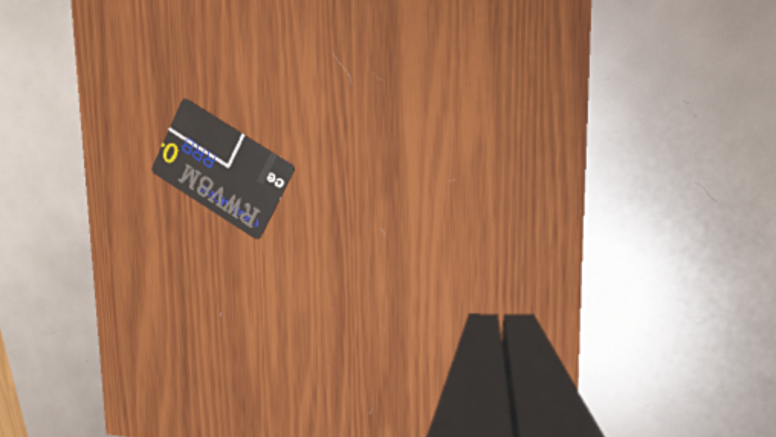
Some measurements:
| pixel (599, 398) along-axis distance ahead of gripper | 7.0 inches |
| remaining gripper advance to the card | 11.1 inches |
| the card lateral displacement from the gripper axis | Left 5.9 inches |
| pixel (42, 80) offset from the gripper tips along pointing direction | 13.1 inches |
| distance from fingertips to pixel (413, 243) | 11.1 inches |
